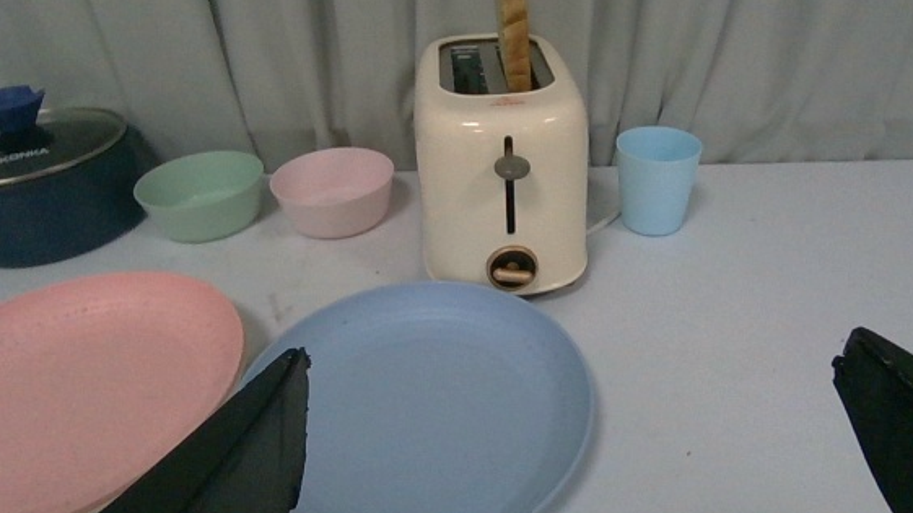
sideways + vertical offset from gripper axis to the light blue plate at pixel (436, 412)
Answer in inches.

2 inches left and 11 inches down

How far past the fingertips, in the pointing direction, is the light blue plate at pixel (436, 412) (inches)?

9 inches

